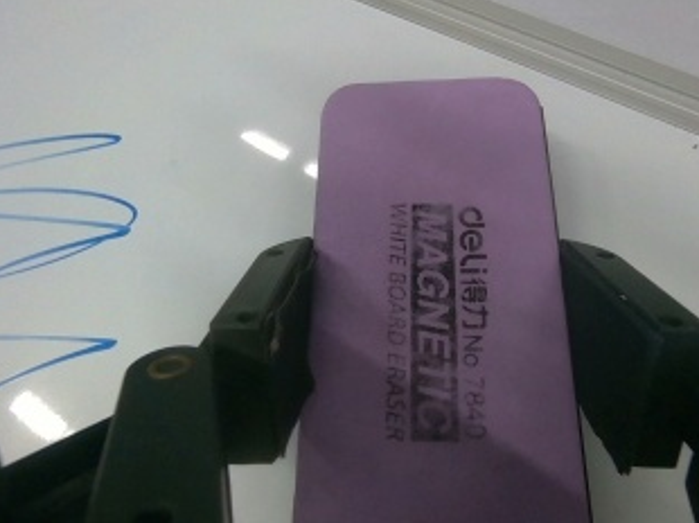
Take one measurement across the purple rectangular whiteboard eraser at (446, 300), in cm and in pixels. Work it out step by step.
Physical size ≈ 4.4 cm
Edges: (314, 300), (562, 300)
Size in pixels = 562 - 314 = 248 px
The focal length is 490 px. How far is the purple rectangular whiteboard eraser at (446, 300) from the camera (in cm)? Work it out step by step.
Distance from the camera = focal length * physical size / size in pixels = 490 * 4.4 / 248 = 8.7 cm
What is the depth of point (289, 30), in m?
0.159
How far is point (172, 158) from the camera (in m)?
0.145
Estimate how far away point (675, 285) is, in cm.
12.2
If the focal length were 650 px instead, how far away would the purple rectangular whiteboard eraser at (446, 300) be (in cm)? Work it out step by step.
Distance from the camera = focal length * physical size / size in pixels = 650 * 4.4 / 248 = 11.5 cm
